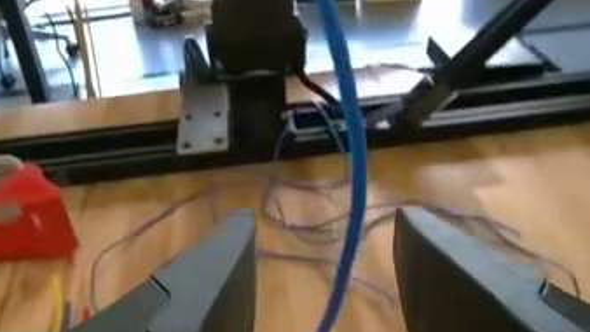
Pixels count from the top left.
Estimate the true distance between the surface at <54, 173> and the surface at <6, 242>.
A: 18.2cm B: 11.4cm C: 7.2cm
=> B: 11.4cm
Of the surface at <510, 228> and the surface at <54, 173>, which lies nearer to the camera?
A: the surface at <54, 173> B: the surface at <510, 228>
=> B: the surface at <510, 228>
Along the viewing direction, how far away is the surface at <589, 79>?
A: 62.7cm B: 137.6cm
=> A: 62.7cm
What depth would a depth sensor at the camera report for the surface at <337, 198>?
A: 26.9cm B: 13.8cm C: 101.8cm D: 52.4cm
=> D: 52.4cm
